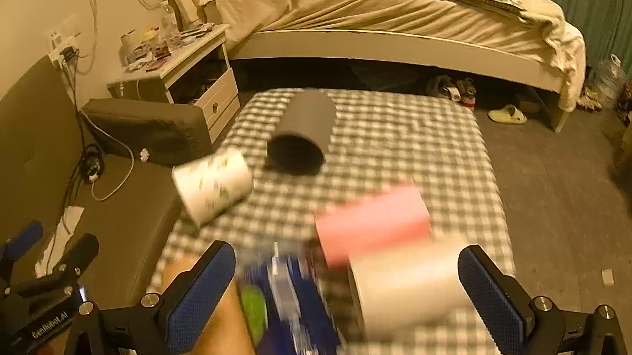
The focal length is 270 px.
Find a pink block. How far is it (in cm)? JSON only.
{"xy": [374, 223], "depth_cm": 22.1}
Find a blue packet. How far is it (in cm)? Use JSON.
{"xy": [292, 314], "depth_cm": 16.0}
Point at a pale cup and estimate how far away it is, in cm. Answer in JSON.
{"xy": [409, 292], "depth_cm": 17.0}
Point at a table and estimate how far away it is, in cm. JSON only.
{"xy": [392, 144], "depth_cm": 36.5}
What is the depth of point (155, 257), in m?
0.477
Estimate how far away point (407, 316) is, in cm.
16.8
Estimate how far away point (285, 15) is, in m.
1.047
